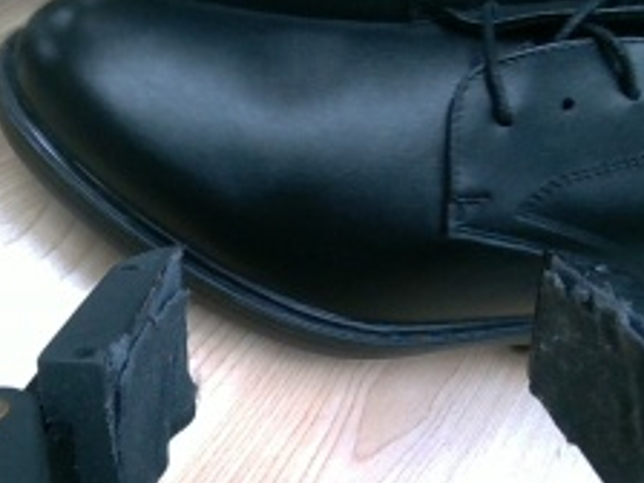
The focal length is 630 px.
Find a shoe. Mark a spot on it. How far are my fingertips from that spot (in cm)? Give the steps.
Where the fingertips would meet: pixel (355, 295), depth ≈ 11.2 cm
Shoe: pixel (363, 162), depth ≈ 17.2 cm
Forward = object depth - fingertip depth = 17.2 - 11.2 = 6.0 cm
Right of the fingertips ≈ 0.8 cm
Down from the fingertips ≈ -3.6 cm
Total distance = sqrt(forward^2 + right^2 + down^2) = sqrt(6.0^2 + 0.8^2 + (-3.6)^2) = 7.0 cm
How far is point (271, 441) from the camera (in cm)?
19.7
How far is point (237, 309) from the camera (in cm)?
19.6
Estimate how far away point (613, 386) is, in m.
0.08
